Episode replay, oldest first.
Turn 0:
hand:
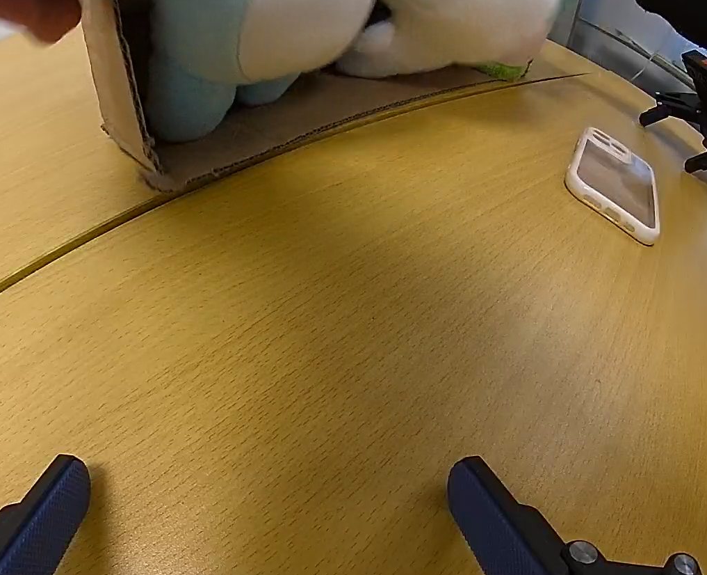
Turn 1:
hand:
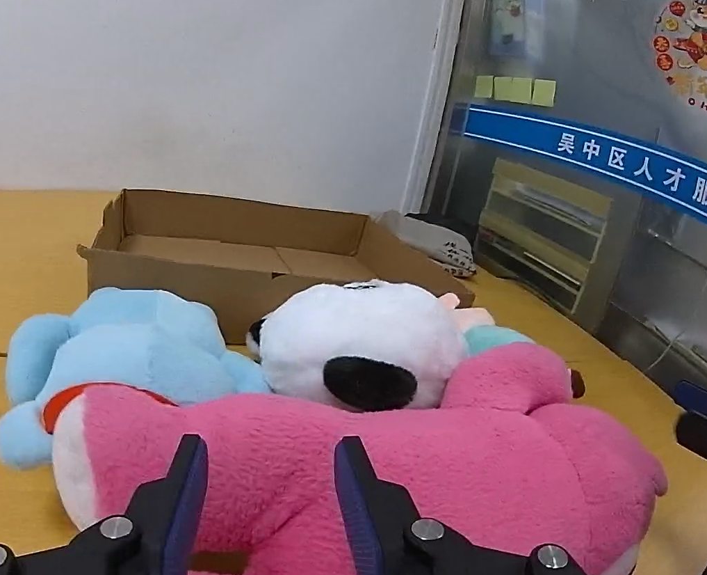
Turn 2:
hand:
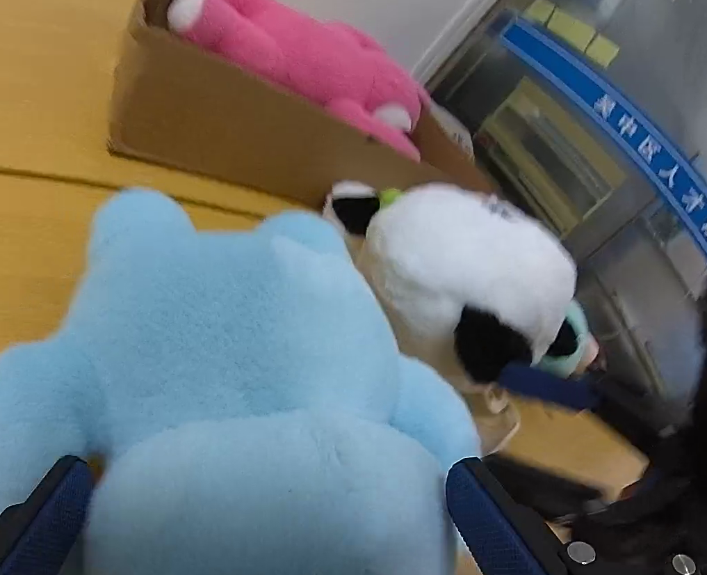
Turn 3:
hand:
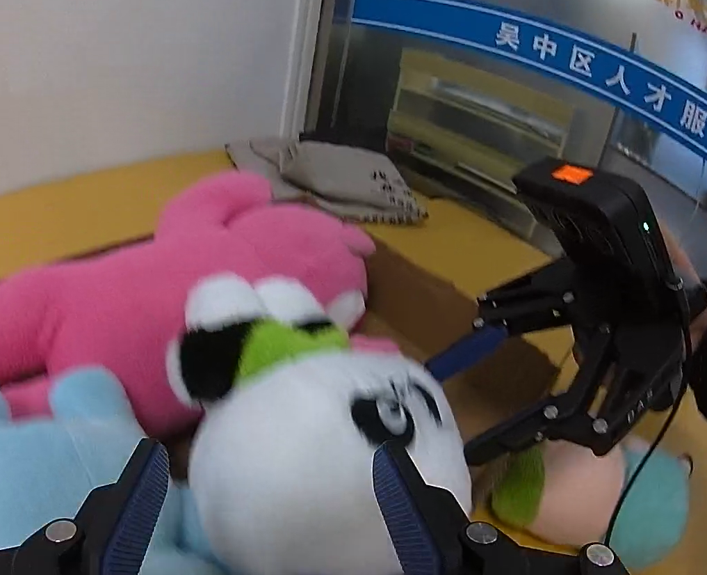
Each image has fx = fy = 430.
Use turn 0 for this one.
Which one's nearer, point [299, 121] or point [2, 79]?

point [299, 121]

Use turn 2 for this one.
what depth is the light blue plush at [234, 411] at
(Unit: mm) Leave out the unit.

100

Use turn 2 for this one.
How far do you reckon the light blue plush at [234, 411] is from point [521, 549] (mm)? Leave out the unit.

75

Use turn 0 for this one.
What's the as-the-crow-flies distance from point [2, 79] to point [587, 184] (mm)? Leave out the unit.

560

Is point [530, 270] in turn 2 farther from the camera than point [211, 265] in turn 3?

No.

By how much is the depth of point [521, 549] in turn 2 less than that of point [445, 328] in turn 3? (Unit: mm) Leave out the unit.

353

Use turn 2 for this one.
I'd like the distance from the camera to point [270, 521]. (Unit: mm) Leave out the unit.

79

